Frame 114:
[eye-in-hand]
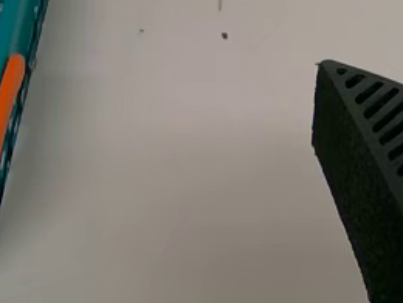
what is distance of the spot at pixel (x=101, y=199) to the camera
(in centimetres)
34.0cm
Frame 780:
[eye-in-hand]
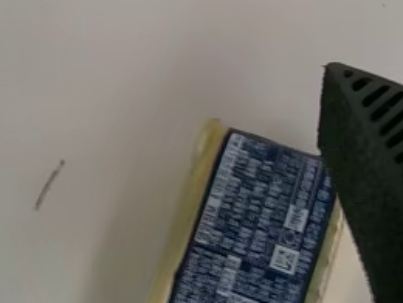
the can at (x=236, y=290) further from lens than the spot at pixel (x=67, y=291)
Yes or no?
no
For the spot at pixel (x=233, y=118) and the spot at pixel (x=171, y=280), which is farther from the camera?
the spot at pixel (x=233, y=118)
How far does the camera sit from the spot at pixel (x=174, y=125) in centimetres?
25.5cm
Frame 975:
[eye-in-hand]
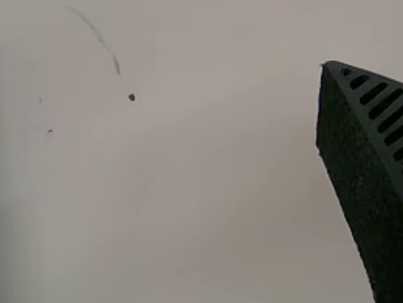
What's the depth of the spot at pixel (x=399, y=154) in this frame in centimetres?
10.2cm
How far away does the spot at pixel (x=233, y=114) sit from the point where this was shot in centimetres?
36.0cm
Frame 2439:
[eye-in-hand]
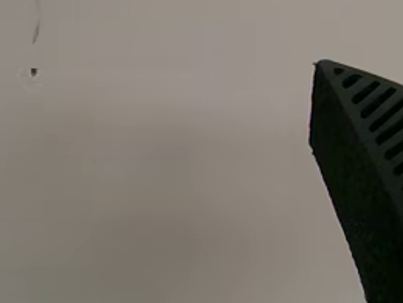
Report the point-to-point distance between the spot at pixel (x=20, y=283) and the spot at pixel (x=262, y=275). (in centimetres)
13.6cm
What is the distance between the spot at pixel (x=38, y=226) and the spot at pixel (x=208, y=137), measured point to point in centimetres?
12.8cm
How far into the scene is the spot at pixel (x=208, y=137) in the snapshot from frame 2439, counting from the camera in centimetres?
40.4cm
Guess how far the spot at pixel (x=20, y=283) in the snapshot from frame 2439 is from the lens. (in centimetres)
31.1cm
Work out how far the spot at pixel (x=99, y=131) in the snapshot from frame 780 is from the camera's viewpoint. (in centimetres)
26.0cm
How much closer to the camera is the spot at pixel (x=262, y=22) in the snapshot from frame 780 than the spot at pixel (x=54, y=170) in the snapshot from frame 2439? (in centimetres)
9.3cm
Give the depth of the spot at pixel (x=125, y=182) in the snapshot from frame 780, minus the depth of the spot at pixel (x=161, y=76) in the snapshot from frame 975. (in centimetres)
-14.2cm
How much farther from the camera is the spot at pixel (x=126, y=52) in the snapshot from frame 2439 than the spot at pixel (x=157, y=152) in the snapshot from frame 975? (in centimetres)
5.9cm
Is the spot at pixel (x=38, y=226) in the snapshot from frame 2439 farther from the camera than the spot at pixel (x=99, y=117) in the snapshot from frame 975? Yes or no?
no
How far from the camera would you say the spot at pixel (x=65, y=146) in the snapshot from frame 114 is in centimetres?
36.0cm
